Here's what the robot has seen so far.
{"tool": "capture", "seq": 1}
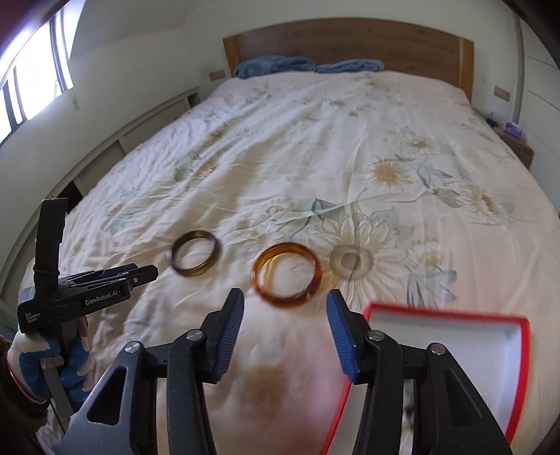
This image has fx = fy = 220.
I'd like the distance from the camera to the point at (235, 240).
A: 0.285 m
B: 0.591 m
A: 0.285 m
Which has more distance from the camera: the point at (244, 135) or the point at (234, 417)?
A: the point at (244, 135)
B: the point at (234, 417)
A: the point at (244, 135)
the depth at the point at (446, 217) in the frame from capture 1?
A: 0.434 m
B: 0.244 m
B: 0.244 m
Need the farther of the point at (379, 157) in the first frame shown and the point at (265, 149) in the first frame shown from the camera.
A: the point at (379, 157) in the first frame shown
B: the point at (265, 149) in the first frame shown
B: the point at (265, 149) in the first frame shown
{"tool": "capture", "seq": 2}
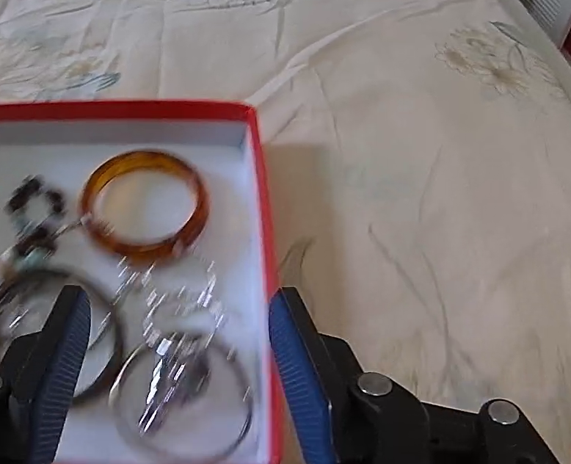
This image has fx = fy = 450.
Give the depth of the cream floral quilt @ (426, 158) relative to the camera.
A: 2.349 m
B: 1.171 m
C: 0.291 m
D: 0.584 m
C: 0.291 m
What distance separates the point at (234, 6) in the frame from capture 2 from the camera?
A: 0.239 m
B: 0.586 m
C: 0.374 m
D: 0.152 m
C: 0.374 m
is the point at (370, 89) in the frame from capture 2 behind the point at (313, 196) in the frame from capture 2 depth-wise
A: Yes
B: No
A: Yes
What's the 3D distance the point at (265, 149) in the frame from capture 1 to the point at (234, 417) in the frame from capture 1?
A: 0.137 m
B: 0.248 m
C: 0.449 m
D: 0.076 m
C: 0.449 m
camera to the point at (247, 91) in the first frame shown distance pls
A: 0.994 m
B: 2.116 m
A: 0.994 m
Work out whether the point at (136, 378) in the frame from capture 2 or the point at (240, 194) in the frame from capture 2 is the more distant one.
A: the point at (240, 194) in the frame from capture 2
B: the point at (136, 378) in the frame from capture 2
A: the point at (240, 194) in the frame from capture 2
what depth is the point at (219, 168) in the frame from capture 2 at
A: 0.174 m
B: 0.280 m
B: 0.280 m
